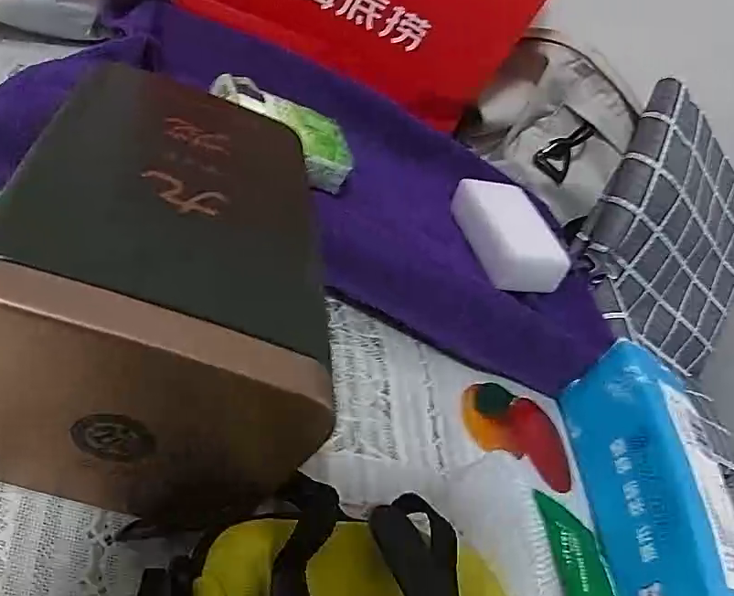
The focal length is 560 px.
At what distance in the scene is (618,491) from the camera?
0.253 m

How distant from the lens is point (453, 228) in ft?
1.239

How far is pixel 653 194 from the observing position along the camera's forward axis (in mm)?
413

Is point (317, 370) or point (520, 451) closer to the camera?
point (317, 370)

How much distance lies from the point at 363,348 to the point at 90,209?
0.469 feet

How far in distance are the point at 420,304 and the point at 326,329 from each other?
12.7 centimetres

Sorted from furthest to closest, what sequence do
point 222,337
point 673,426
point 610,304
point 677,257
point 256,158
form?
1. point 677,257
2. point 610,304
3. point 673,426
4. point 256,158
5. point 222,337

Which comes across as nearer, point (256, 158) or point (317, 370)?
point (317, 370)

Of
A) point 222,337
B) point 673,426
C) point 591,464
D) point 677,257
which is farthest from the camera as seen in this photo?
point 677,257

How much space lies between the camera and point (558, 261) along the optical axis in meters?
0.349

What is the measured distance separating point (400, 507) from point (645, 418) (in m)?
0.168

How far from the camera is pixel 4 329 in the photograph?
3.15 inches

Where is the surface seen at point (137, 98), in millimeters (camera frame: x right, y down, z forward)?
(-61, -61, 148)

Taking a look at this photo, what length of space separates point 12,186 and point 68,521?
0.081 meters

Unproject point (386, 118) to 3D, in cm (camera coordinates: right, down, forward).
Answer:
(2.0, -13.2, 40.0)

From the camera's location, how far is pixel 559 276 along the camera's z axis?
353mm

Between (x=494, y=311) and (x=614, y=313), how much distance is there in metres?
0.198

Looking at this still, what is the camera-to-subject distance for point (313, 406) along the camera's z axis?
105mm

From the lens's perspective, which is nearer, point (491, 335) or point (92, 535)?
point (92, 535)

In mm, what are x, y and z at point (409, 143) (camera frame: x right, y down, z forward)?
(36, -116, 411)

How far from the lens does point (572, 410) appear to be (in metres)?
0.298

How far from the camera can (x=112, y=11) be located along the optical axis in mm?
295

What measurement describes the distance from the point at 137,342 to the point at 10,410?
0.111 ft
